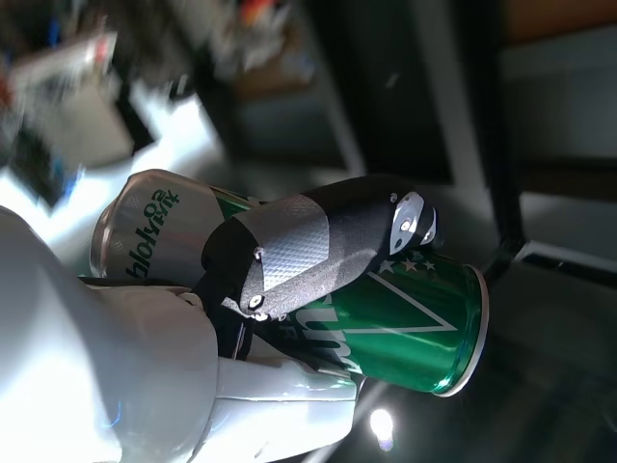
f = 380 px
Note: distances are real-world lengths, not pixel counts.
What's the as-the-crow-flies distance from the spot at column 97, row 136 to the spot at column 88, row 58?
1.1 ft
how far the spot at column 73, row 254 from the spot at column 87, row 111
13.0 ft
What's the camera depth reading for the spot at column 97, row 136?
5.6 ft
Estimate the camera's range to the spot at column 87, row 111.
5.5 ft
Let me check the distance from the spot at column 120, row 135 to the spot at column 63, row 81.
1.1 ft
Which of the spot at column 63, row 81 or the spot at column 73, row 254 is the shorter distance from the camera?
the spot at column 63, row 81
